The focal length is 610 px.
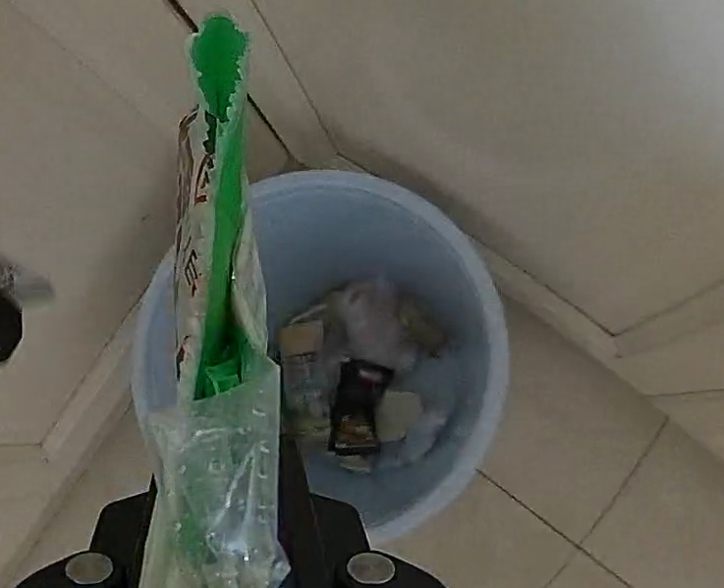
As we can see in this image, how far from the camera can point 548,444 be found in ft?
1.870

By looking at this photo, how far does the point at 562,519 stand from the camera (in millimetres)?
554

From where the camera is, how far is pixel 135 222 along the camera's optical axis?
0.453 m

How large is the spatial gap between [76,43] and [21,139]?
0.067 metres

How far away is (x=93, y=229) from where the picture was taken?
0.415m

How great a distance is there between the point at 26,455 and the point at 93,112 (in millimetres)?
358

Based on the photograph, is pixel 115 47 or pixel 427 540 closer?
pixel 115 47

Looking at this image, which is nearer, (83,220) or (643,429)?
(83,220)

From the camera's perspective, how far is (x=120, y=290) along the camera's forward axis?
19.44 inches

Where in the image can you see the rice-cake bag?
(220, 297)

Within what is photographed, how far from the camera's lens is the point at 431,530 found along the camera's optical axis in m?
0.572

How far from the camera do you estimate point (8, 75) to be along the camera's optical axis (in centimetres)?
27.3

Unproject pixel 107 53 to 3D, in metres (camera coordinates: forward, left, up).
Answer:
(0.325, 0.149, 0.149)

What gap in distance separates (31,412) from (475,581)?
46.0 centimetres

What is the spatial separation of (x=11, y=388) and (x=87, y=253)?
135 mm

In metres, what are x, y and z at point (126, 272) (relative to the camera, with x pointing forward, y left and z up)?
(0.485, 0.198, 0.019)

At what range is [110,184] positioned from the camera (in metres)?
0.401

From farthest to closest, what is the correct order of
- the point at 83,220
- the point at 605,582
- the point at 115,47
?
1. the point at 605,582
2. the point at 83,220
3. the point at 115,47
